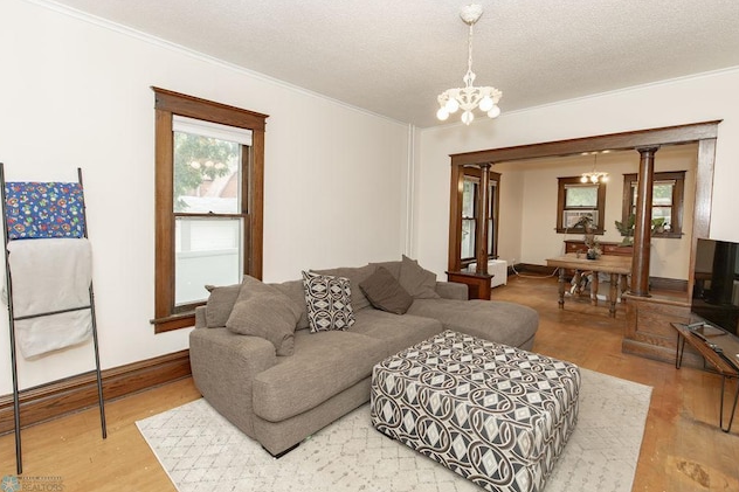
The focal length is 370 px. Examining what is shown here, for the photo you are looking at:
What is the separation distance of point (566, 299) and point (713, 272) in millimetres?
3497

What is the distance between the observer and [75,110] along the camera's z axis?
257 cm

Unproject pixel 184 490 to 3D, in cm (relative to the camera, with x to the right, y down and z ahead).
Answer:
(-94, 124, 187)

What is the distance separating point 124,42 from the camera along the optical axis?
2.74 meters

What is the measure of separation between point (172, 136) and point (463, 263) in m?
5.16

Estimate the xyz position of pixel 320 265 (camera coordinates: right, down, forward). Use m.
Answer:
(-0.58, 0.24, 4.36)

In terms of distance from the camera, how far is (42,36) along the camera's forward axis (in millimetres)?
2404

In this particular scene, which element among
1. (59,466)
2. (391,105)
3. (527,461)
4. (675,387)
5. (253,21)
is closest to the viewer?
(527,461)

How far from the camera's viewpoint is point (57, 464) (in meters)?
2.06

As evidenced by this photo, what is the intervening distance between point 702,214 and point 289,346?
3.91 m

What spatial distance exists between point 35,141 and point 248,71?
5.88 feet

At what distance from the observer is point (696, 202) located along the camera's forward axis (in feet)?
11.4

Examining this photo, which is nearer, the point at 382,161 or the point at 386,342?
the point at 386,342

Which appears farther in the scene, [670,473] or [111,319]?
[111,319]

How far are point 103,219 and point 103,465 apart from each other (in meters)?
1.66

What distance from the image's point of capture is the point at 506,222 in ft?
28.6

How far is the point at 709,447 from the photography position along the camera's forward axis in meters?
2.29

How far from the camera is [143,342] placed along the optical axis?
2.98 metres

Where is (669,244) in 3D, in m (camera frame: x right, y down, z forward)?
(5.93, -0.02, 7.27)

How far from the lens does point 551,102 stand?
4.28 metres

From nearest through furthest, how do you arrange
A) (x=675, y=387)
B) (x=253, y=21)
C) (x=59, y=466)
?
1. (x=59, y=466)
2. (x=253, y=21)
3. (x=675, y=387)

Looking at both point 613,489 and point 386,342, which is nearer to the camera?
point 613,489

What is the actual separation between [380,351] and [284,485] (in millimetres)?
1059
